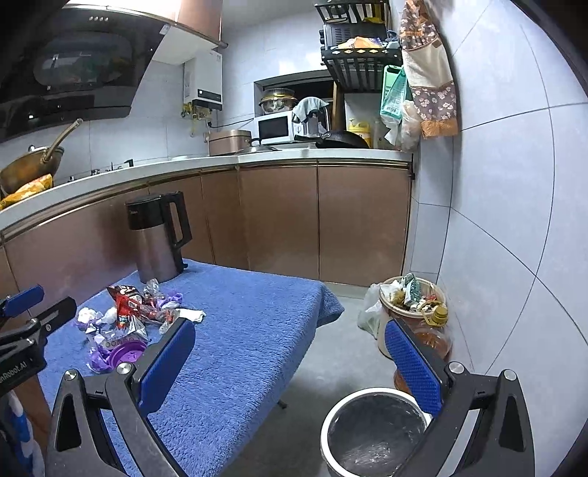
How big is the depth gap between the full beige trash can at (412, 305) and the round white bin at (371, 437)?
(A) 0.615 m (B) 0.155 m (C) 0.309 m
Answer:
C
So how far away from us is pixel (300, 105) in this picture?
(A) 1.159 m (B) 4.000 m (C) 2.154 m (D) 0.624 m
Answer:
A
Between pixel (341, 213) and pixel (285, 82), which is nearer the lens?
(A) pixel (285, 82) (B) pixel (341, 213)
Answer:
B
